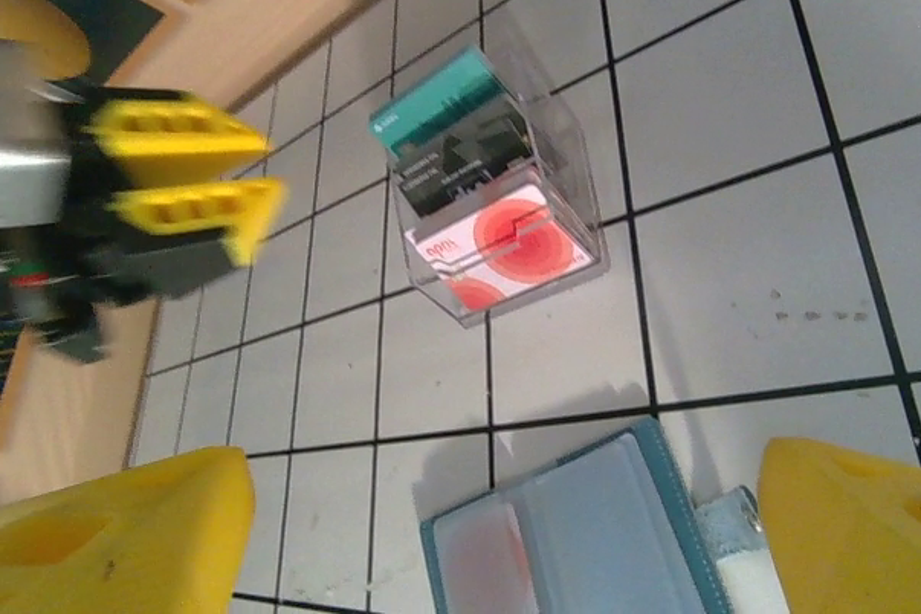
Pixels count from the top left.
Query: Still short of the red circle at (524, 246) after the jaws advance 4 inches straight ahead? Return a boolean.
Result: True
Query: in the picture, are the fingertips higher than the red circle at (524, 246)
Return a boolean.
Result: False
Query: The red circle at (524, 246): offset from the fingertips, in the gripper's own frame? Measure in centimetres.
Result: Right: 1.6 centimetres, down: 6.5 centimetres and forward: 21.6 centimetres
